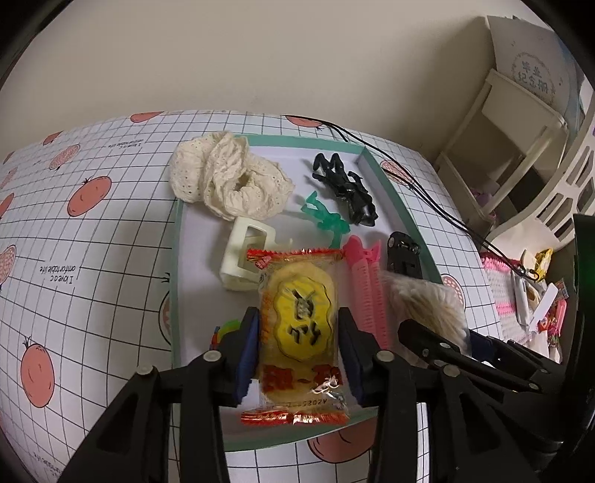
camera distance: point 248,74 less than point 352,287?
no
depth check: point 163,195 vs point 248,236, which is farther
Point 163,195 is further away.
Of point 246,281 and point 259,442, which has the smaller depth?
The nearer one is point 259,442.
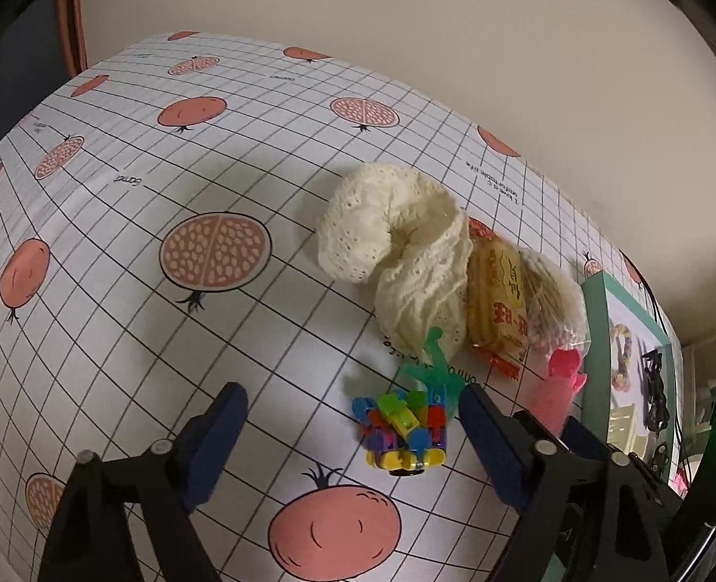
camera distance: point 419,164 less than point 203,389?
no
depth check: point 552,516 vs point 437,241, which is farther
Point 437,241 is further away.
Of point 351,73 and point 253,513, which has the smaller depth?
The nearer one is point 253,513.
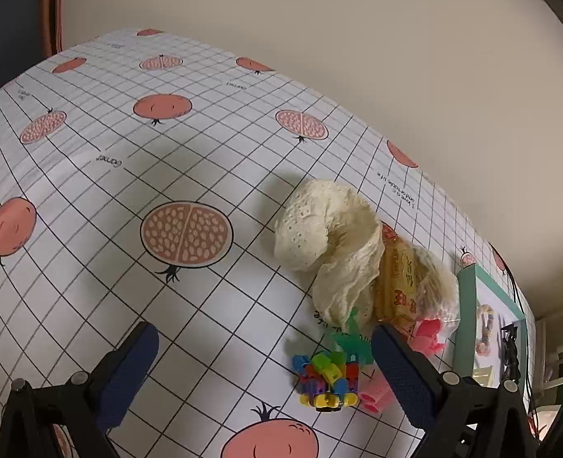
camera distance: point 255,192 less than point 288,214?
no
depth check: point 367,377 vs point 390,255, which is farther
Point 390,255 is further away.
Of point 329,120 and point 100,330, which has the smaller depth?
The nearer one is point 100,330.
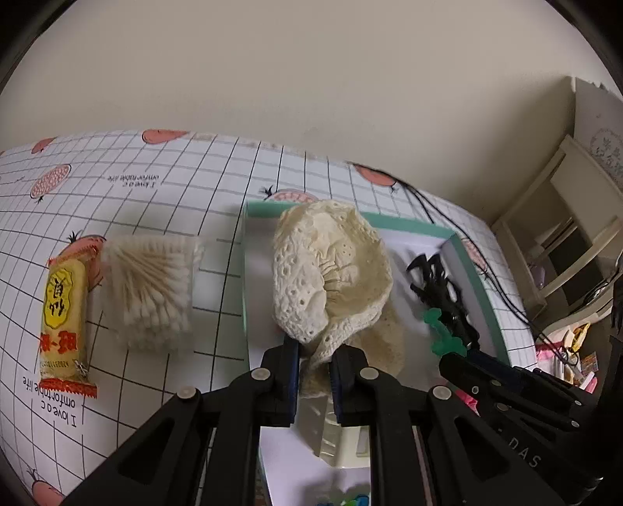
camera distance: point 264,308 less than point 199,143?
yes
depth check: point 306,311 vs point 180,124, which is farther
Point 180,124 is further away.
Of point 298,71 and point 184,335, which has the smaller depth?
The nearer one is point 184,335.
